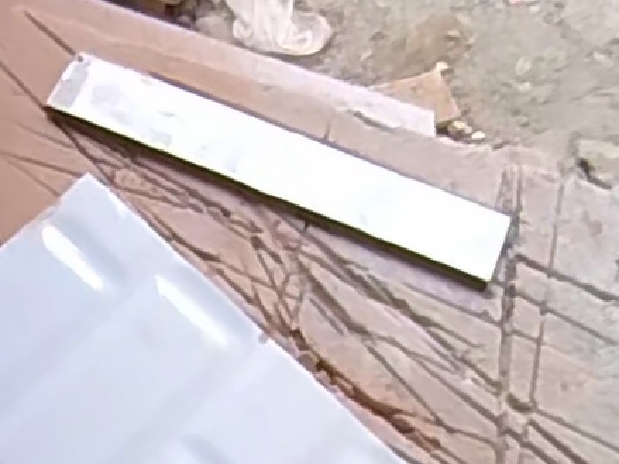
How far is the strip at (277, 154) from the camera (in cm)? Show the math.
Edges: (60, 75), (502, 253)
Physical span ≈ 25.1 cm
Span in pixels = √((502 − 60)² + (253 − 75)²) = 476 px
Focal length ≈ 980 px
Distance = focal length × physical span ÷ span in pixels = 980 × 25.1 ÷ 476 = 51.7 cm
